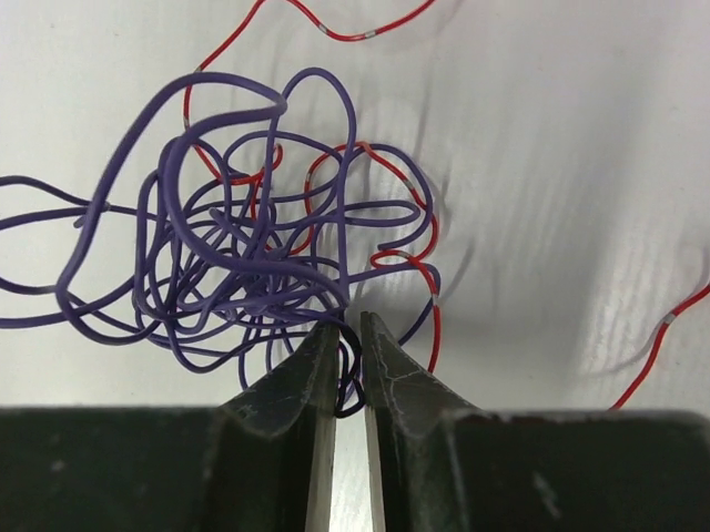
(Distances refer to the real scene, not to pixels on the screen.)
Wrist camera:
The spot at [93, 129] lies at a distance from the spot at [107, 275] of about 5.8 centimeters.
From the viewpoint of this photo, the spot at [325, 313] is 14.2 centimeters away.
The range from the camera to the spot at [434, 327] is 14.5 centimeters.
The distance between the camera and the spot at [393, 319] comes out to 15.0 centimeters.
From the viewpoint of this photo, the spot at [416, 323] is 14.7 centimeters away.
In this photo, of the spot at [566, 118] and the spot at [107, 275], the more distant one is the spot at [107, 275].
